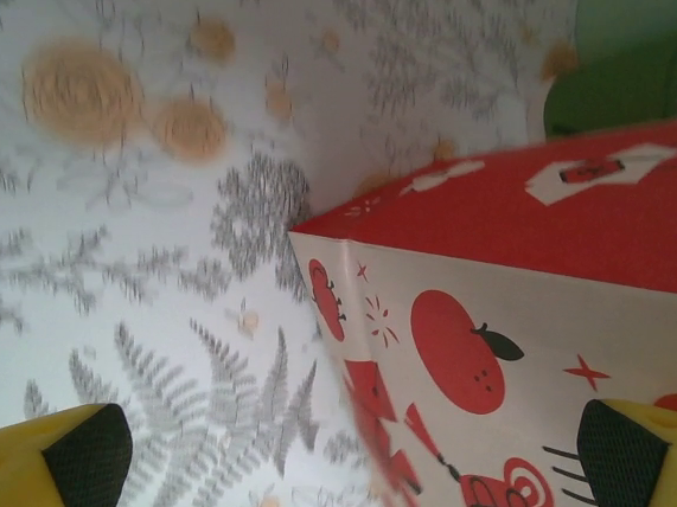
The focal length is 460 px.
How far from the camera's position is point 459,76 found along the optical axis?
10.57 inches

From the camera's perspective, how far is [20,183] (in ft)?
0.558

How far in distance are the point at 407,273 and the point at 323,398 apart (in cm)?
13.0

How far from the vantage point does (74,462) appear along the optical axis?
7.8 cm

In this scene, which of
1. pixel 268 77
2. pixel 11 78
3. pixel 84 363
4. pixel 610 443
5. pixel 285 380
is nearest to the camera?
pixel 610 443

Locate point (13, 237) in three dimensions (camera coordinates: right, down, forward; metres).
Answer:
(-0.120, -0.006, 0.171)

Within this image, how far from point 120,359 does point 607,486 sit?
17.9cm

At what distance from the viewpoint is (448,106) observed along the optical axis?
267 millimetres

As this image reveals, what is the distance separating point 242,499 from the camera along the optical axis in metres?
0.229

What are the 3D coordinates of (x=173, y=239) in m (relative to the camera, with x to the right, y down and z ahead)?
(-0.071, -0.006, 0.199)

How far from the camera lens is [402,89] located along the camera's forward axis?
9.83 inches

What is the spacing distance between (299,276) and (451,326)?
111 millimetres

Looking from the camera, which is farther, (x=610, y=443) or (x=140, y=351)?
(x=140, y=351)

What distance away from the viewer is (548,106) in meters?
0.287

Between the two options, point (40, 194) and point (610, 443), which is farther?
point (40, 194)

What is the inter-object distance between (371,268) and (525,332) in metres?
0.059

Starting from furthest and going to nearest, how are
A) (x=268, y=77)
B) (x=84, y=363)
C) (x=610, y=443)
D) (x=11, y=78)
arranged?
(x=268, y=77) → (x=84, y=363) → (x=11, y=78) → (x=610, y=443)

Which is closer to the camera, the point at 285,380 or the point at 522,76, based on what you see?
the point at 285,380

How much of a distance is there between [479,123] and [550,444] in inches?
8.18

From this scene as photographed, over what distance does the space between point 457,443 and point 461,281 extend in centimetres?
6.8

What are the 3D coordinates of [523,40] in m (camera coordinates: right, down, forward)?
(0.118, -0.136, 0.292)

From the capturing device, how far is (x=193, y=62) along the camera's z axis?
0.195m

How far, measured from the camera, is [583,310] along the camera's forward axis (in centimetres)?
9.5
